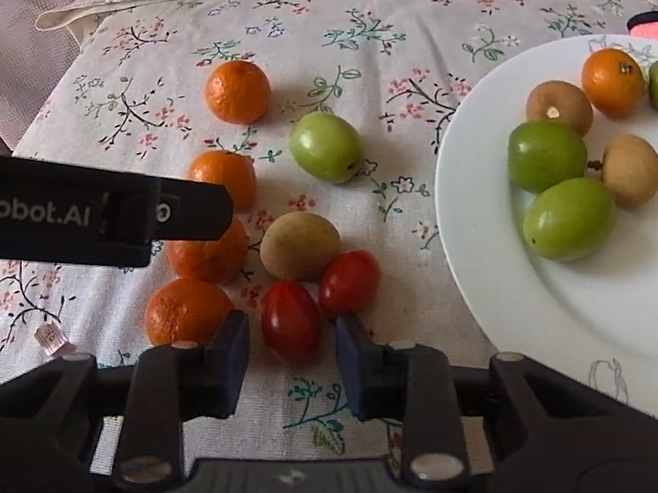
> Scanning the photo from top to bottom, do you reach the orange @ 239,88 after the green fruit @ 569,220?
No
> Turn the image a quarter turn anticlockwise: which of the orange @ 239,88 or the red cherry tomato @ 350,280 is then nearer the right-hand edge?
The red cherry tomato
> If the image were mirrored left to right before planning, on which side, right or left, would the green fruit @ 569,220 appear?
Left
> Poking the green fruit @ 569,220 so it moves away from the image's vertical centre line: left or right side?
Left
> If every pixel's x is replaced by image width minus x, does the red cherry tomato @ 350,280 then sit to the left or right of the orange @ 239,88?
Left
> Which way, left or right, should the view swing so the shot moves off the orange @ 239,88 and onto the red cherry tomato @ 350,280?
Right
